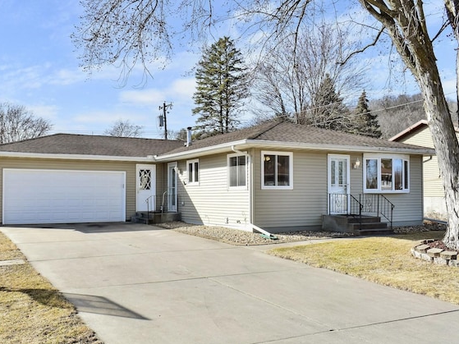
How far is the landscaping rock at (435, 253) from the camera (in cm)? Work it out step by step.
Edge pixels: (426, 251), (443, 251)
True size ≈ 33.1 cm
Size in the image = 443 − 426 = 17 px
Focal length ≈ 420 px
Depth = focal length × true size / size in the image = 420 × 33.1 / 17 = 817.8 cm
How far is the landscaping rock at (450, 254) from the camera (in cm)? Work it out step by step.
Edge pixels: (440, 254), (456, 255)
True size ≈ 30.3 cm
Size in the image = √((456 − 440)² + (255 − 254)²) = 16 px
Depth = focal length × true size / size in the image = 420 × 30.3 / 16 = 795.4 cm
